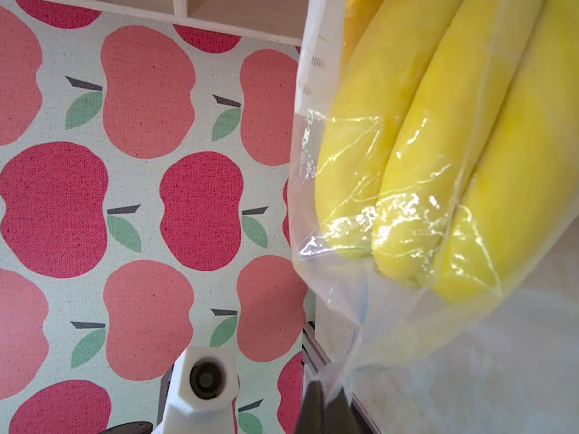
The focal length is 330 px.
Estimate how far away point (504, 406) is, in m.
0.196
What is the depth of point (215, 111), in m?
0.556
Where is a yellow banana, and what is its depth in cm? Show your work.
Pixel: (472, 67)
Endpoints: (417, 91), (493, 124)
Size in pixels = sqrt((493 - 417)^2 + (124 - 91)^2) = 83 px
True size ≈ 2.8 cm
Distance from the camera = focal length * true size / size in pixels = 330 * 2.8 / 83 = 11.1 cm
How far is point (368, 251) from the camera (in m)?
0.127
